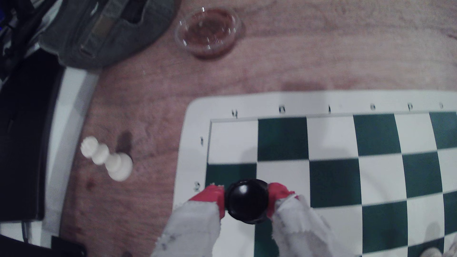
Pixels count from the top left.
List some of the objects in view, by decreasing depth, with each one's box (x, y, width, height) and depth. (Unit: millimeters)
1. clear plastic container: [175, 7, 66, 52]; 246 mm
2. gray cap: [39, 0, 135, 69]; 230 mm
3. white chess piece: [80, 136, 53, 46]; 215 mm
4. green white chessboard: [174, 91, 283, 166]; 189 mm

